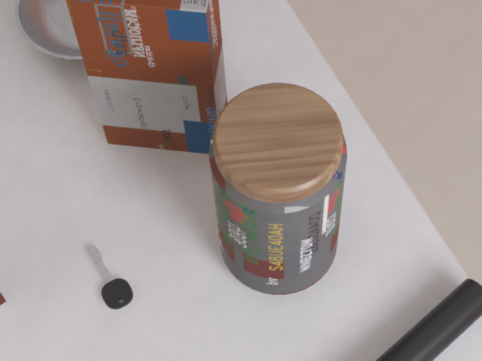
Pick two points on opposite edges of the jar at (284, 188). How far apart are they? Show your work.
True span ≈ 7.8 cm
Endpoints: (213, 188), (343, 188)
Span in pixels = 343 - 213 = 130 px
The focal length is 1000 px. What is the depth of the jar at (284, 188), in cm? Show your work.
Depth = focal length * true span / span in pixels = 1000 * 7.8 / 130 = 60.0 cm
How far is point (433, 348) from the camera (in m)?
0.65
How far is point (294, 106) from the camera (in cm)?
58.9
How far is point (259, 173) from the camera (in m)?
0.57
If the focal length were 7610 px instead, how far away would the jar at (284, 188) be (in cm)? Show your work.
Depth = focal length * true span / span in pixels = 7610 * 7.8 / 130 = 456.6 cm
